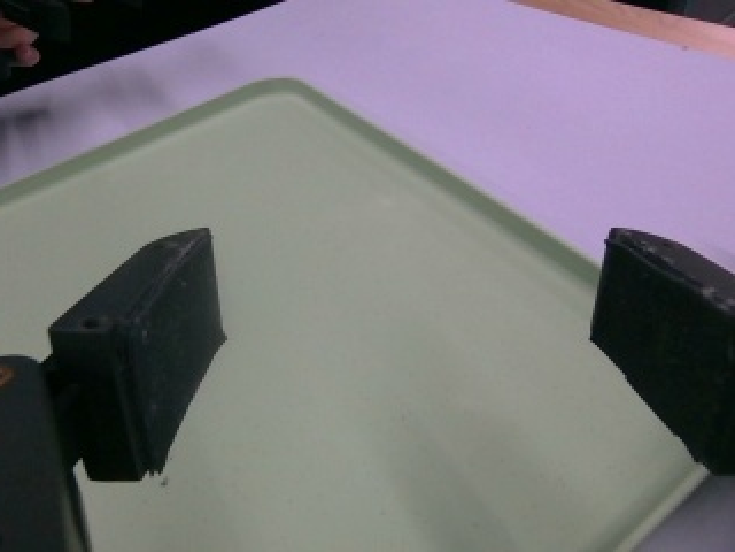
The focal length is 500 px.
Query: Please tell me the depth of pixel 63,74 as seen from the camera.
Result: Approximately 53.6 centimeters.
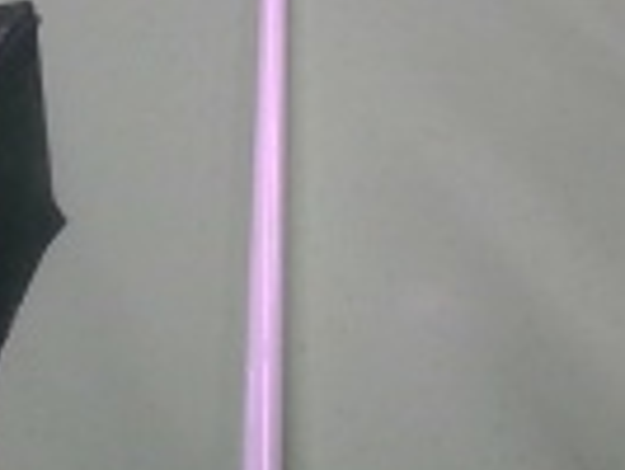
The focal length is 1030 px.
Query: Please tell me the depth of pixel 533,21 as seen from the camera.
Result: Approximately 19.9 centimeters.
